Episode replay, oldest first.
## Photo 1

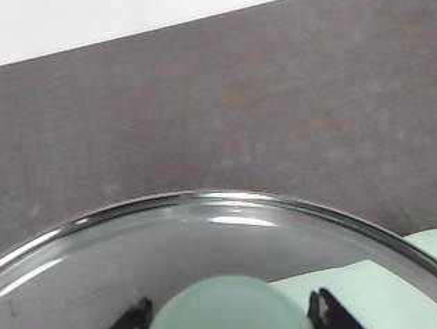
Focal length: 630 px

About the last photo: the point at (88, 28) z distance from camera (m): 0.659
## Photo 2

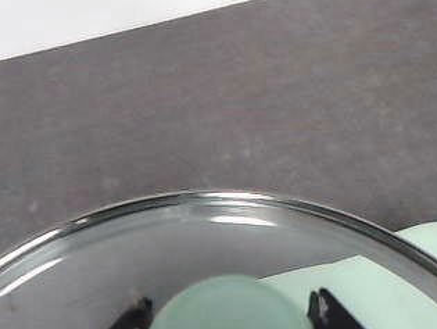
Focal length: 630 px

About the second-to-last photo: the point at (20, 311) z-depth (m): 0.165
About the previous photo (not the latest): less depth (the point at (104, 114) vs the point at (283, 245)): point at (283, 245)
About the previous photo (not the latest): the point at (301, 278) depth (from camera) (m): 0.171
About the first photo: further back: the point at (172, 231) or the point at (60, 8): point at (60, 8)
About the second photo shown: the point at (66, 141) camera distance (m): 0.571
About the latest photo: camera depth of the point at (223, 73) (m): 0.621
